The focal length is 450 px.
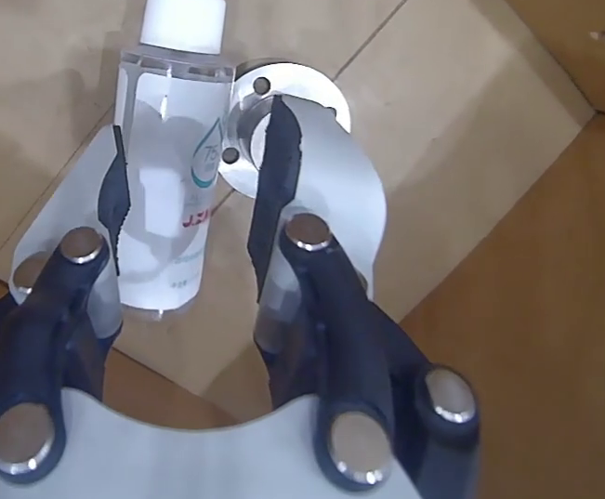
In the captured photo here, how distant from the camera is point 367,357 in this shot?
0.077 meters

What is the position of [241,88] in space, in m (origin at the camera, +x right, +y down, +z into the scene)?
(-0.023, -0.058, 0.158)

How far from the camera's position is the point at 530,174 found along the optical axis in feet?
0.735

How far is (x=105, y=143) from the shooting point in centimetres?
10.5

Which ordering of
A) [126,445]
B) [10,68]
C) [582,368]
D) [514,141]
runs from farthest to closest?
[514,141] → [582,368] → [10,68] → [126,445]

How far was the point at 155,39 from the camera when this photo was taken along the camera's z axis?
0.400 feet

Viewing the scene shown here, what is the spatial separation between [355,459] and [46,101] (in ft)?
0.479

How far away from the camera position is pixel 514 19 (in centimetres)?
18.4

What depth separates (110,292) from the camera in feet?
0.284

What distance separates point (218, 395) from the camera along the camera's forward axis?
0.803 ft

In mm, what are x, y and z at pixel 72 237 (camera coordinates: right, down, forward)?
(-45, -1, 81)

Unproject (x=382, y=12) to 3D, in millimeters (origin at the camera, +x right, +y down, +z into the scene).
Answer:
(32, -91, 168)

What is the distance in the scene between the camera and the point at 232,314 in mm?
224

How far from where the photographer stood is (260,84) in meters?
0.162

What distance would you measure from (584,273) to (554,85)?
7.9 cm

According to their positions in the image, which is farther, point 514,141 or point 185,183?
point 514,141

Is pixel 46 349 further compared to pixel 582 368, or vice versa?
pixel 582 368

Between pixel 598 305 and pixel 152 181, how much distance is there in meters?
0.164

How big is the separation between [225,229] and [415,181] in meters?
0.089

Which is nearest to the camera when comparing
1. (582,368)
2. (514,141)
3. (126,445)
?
(126,445)

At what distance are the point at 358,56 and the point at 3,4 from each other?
0.440 feet

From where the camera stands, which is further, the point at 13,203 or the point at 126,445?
the point at 13,203

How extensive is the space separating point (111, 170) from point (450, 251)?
17.5 centimetres
